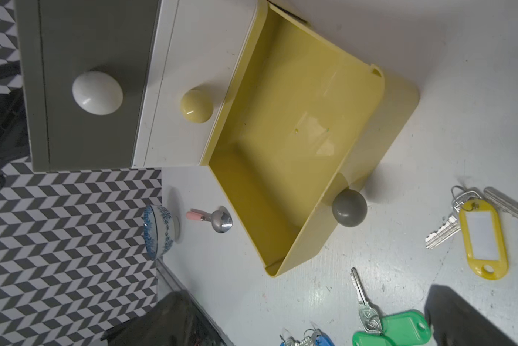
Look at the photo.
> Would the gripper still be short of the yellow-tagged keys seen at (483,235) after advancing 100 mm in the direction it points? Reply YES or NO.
NO.
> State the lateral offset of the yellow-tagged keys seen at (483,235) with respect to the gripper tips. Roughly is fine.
For the yellow-tagged keys seen at (483,235): 124 mm to the right.
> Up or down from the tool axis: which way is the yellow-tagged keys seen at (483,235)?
In the gripper's own frame, pointing straight at the yellow-tagged keys seen at (483,235) requires the gripper to move down.
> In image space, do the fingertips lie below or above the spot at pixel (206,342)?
In the picture, the fingertips are above the spot at pixel (206,342).
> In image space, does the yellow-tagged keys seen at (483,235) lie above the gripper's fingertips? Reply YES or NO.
YES.
